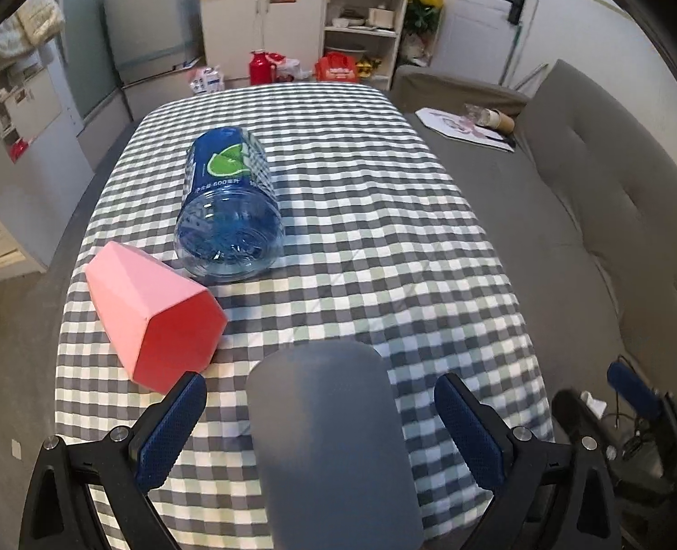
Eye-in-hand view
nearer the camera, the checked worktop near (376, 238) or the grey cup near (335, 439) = The grey cup.
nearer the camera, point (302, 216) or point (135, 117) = Point (302, 216).
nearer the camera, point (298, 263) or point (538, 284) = Point (298, 263).
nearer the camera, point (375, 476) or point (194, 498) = Point (375, 476).
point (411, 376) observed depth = 16.9 centimetres.
